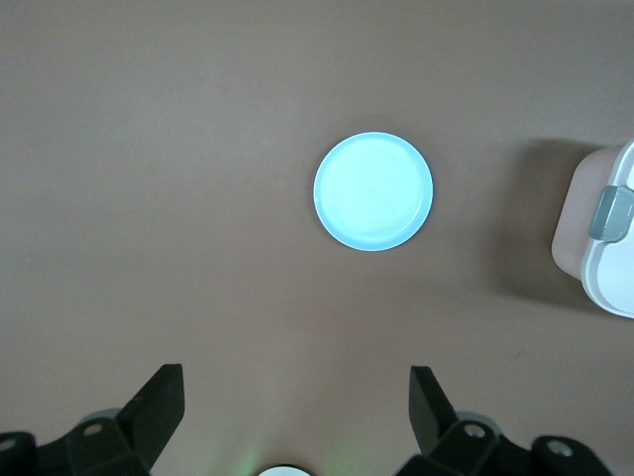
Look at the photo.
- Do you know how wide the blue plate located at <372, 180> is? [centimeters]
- Around 18.4 centimeters across.
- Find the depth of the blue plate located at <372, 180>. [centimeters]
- Approximately 60.8 centimeters.
